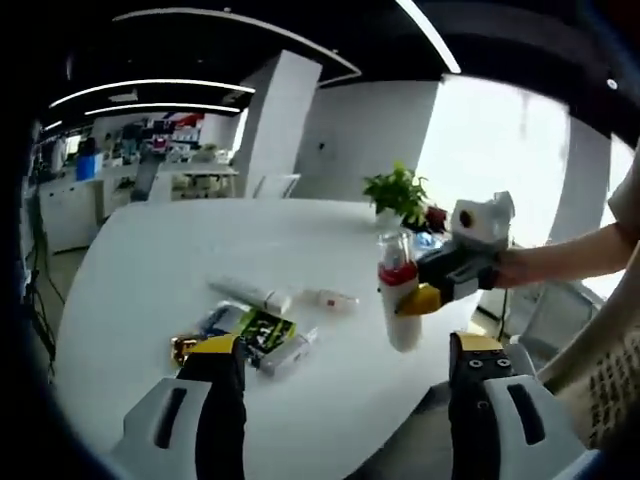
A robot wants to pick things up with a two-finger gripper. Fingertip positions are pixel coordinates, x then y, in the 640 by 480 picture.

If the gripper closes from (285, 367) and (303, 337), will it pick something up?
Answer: No

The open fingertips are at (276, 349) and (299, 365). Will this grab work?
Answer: Yes

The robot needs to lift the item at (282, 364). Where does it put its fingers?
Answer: [[279, 342], [306, 364]]

